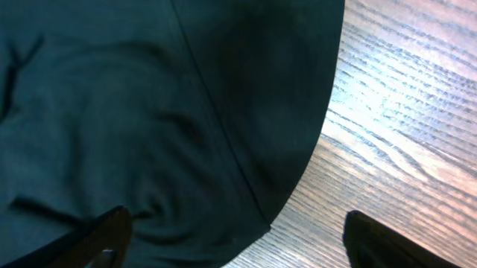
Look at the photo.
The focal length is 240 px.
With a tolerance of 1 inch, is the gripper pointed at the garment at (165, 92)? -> no
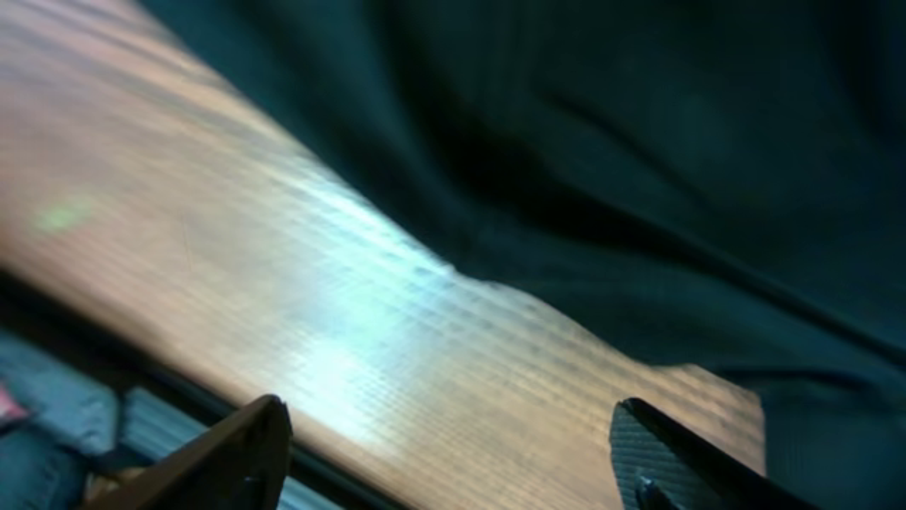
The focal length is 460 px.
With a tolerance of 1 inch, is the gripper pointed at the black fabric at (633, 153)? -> no
